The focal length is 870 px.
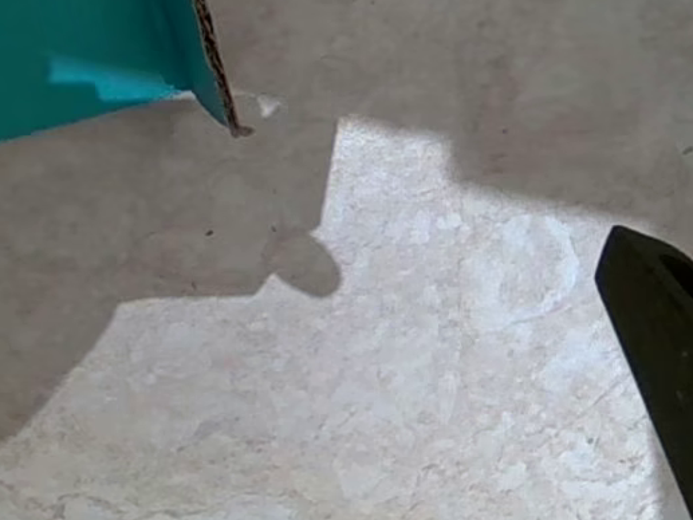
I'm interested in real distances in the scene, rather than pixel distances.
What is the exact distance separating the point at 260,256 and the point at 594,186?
98 mm

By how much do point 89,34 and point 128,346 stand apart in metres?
0.091

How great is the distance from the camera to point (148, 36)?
0.750 ft

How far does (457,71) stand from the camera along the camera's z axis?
249 millimetres

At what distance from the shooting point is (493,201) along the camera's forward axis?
0.262 meters

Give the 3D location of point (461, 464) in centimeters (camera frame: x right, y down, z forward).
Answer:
(3.6, 6.6, 28.8)

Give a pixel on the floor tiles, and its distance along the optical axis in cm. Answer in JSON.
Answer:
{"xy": [349, 436], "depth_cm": 27.8}

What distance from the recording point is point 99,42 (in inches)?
8.92

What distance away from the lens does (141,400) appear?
0.858 ft

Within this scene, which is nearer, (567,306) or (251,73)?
(251,73)

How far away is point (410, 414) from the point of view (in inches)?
10.99

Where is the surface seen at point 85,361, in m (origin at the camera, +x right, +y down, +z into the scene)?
(-0.079, 0.031, 0.254)

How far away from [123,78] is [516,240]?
123 millimetres

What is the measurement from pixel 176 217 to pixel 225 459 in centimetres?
8.0

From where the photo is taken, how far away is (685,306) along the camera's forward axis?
0.117 metres

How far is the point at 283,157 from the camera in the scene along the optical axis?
247mm

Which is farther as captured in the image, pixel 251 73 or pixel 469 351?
pixel 469 351
